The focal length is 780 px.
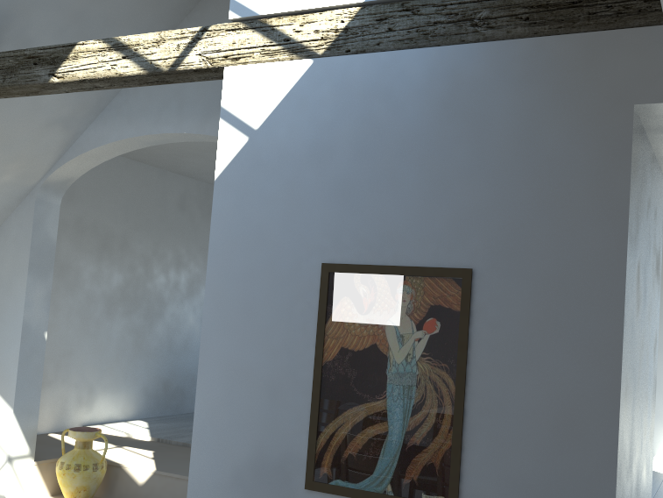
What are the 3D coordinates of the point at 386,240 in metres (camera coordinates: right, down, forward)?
(0.25, -0.04, 3.53)

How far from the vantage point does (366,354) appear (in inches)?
138

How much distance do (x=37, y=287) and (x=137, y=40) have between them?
113 inches

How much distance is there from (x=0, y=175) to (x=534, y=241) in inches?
178

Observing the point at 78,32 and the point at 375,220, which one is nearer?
the point at 375,220

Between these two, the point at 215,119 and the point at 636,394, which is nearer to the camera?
the point at 636,394

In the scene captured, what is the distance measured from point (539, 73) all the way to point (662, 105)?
52cm

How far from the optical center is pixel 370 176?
11.8ft

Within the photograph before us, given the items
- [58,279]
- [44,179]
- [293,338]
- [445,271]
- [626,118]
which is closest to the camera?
[626,118]

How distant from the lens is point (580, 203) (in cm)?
314

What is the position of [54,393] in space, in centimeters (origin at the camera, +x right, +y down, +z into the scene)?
(-281, 146, 796)

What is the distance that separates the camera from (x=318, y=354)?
3.61 m

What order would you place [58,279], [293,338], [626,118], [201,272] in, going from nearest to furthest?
[626,118] < [293,338] < [58,279] < [201,272]

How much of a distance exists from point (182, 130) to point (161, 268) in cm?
384

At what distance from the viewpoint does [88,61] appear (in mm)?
4563

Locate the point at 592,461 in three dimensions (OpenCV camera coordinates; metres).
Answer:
(1.03, 0.83, 3.00)

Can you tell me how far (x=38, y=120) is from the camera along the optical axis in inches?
233

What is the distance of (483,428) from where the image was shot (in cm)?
322

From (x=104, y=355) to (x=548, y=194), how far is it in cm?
649

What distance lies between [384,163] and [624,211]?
1088 millimetres

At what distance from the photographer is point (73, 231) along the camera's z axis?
8.13 meters

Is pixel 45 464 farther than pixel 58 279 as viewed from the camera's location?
No

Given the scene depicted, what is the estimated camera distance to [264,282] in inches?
150
